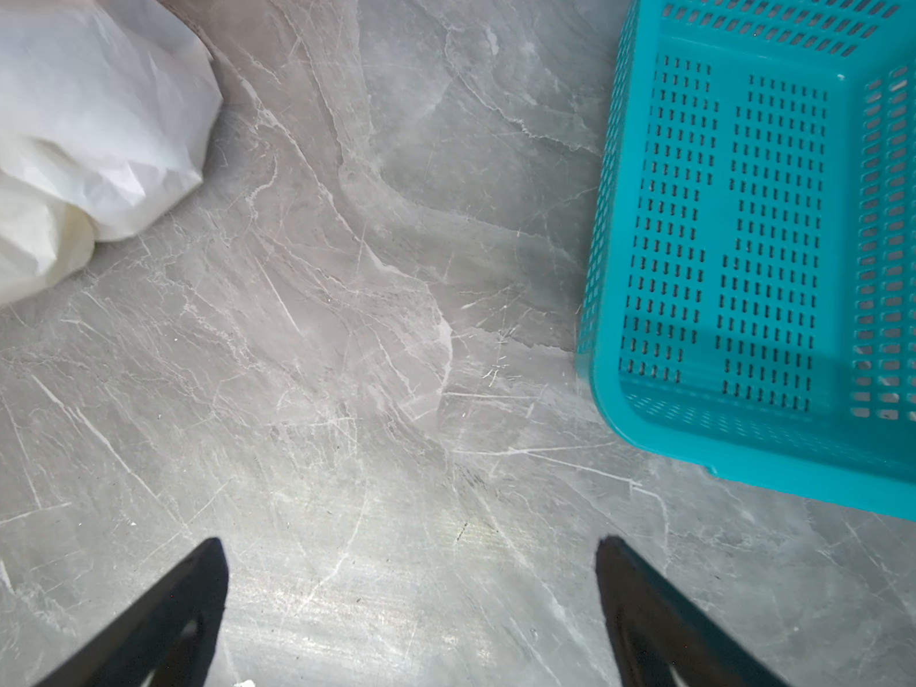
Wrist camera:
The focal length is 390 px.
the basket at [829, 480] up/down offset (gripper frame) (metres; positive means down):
0.05
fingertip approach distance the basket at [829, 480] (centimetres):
7
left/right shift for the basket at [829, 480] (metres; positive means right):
0.20
